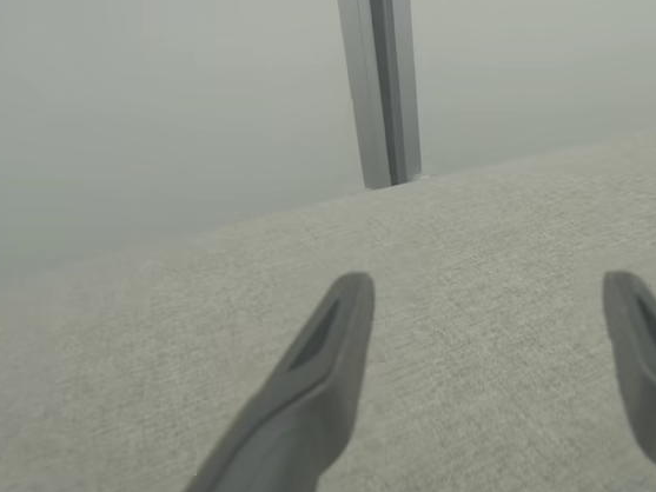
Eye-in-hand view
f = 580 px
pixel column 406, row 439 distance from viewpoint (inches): 5.7
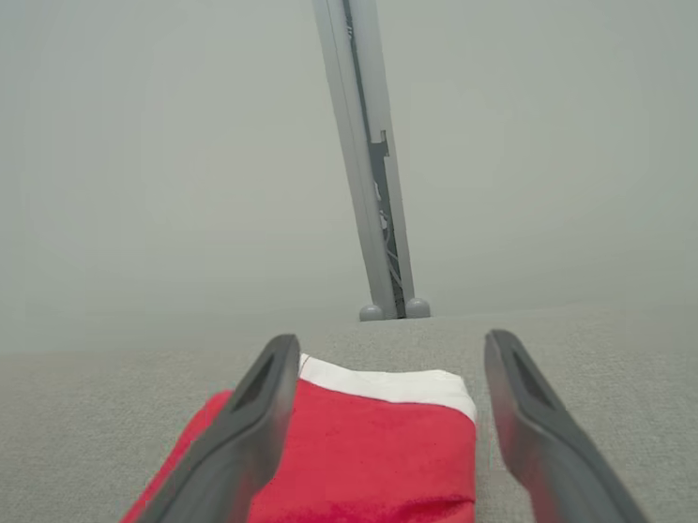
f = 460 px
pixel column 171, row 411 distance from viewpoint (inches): 13.6
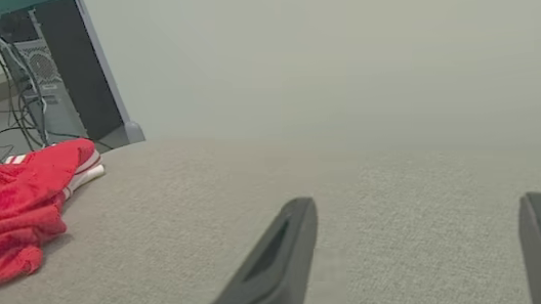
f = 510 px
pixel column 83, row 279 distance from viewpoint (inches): 15.0
